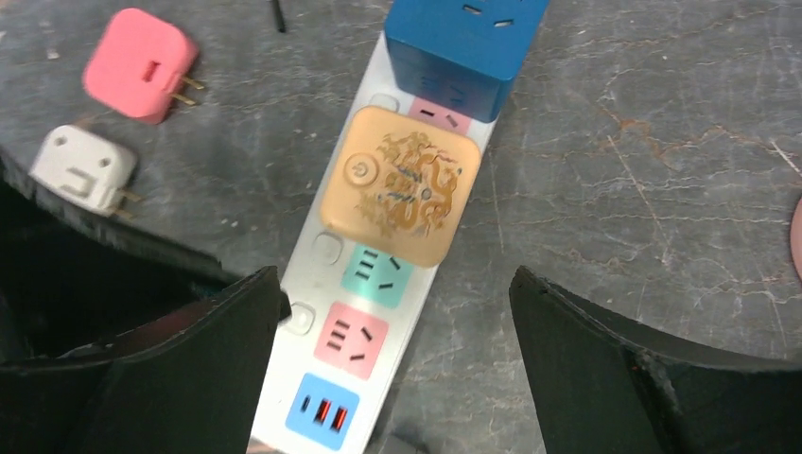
From this photo, how wide is the plug at pixel <143, 57> in centimetres? A rough figure will do. Leave out the unit. 6
Could you figure out which of the pink round socket at pixel <797, 213> and the plug at pixel <143, 57> is farther away? plug
need distance the plug at pixel <143, 57> to the pink round socket at pixel <797, 213>
Use centimetres. A rough figure will do. Leave out the unit. 40
